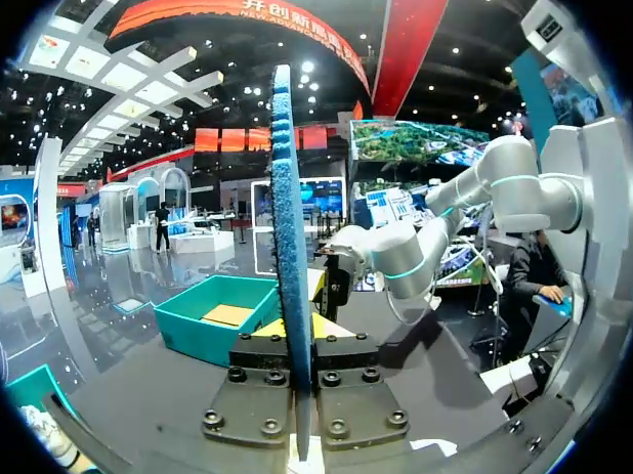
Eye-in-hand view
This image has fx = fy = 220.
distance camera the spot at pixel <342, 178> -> Approximately 5.631 metres
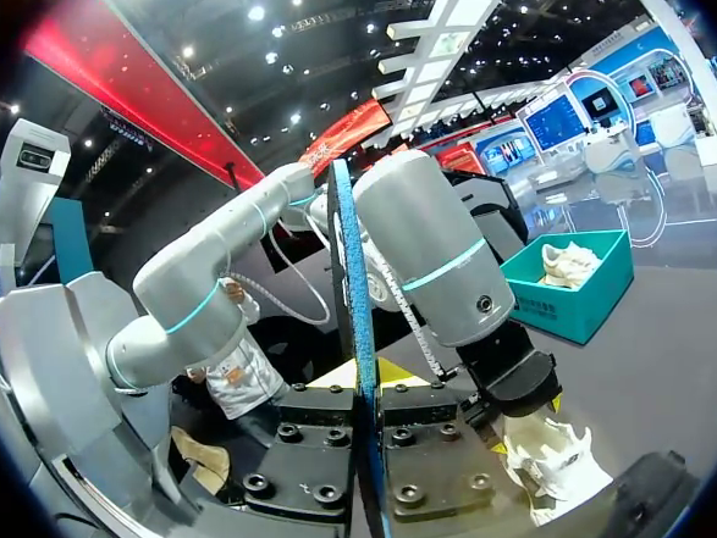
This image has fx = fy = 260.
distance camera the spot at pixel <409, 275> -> Approximately 0.223 metres
